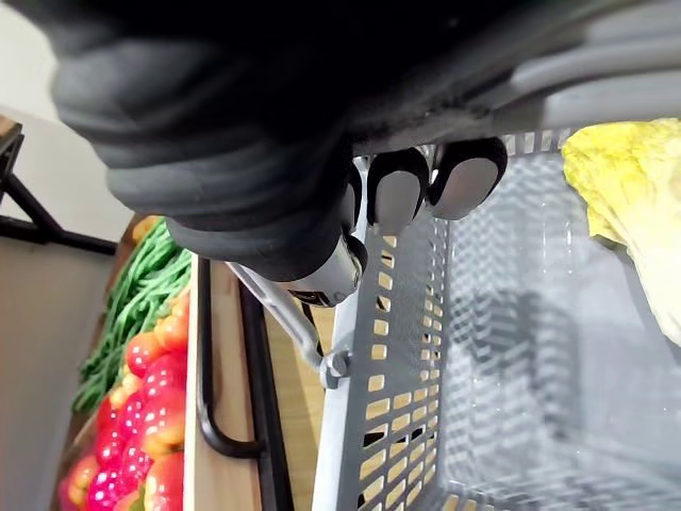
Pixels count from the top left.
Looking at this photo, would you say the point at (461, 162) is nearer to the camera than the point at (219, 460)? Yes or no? yes
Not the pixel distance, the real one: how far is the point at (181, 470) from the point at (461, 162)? I get 38.1 centimetres.
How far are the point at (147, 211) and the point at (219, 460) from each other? Roughly 35.1 centimetres in a straight line.
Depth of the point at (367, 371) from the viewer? 17.1 centimetres, roughly.
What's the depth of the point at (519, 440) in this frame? I'd say 25.0 centimetres.
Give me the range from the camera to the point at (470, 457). That's 25.4 centimetres.
